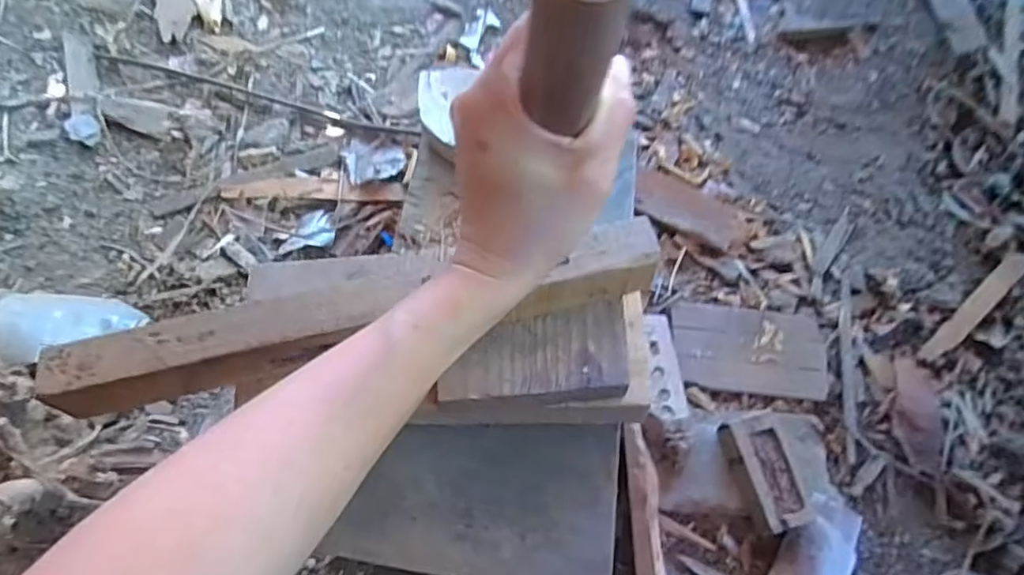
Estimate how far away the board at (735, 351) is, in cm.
64.5
